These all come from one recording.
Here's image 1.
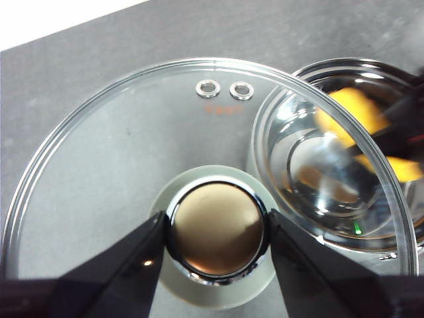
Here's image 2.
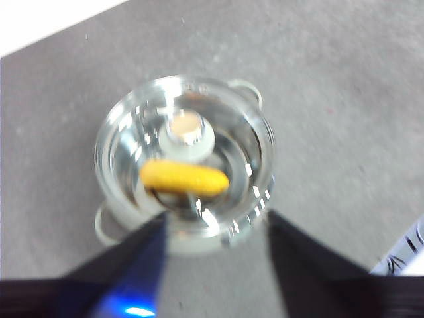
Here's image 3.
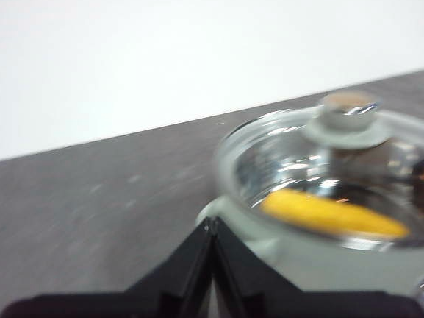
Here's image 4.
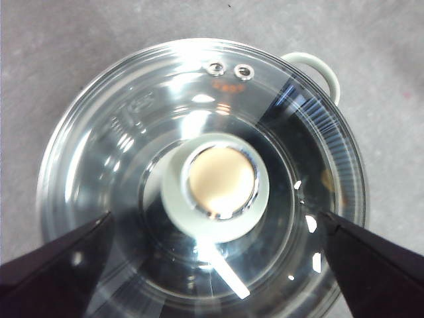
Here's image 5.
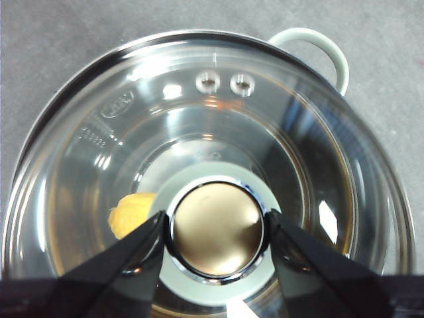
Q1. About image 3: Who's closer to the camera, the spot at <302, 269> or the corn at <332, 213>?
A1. the spot at <302, 269>

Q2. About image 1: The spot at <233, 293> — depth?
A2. 12.0 centimeters

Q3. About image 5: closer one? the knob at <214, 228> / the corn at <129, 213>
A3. the knob

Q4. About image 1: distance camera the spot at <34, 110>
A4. 57.6 centimeters

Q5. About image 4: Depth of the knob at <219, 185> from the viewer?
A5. 17.4 centimeters

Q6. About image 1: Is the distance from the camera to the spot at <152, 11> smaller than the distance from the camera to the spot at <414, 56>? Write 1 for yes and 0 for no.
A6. 0

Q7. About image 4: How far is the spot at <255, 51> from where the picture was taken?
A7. 25.6 centimeters

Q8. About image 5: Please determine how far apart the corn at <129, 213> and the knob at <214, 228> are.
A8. 14.3 centimeters

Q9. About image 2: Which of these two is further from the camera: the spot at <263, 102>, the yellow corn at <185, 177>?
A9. the spot at <263, 102>

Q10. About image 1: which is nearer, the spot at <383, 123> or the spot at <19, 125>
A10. the spot at <383, 123>

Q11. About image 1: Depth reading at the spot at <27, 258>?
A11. 46.6 centimeters

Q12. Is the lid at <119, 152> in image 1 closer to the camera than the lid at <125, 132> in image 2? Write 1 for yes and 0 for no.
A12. 0

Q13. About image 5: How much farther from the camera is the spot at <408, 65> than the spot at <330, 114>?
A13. 16.1 centimeters

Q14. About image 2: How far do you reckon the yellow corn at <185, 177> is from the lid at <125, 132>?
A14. 10.9 centimeters

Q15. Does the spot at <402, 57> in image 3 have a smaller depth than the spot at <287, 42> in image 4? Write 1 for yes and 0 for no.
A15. 0

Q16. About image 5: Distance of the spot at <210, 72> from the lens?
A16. 22.0 centimeters

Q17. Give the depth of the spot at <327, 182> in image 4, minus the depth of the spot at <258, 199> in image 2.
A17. -12.3 centimeters

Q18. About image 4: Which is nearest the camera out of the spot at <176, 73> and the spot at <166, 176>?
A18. the spot at <166, 176>

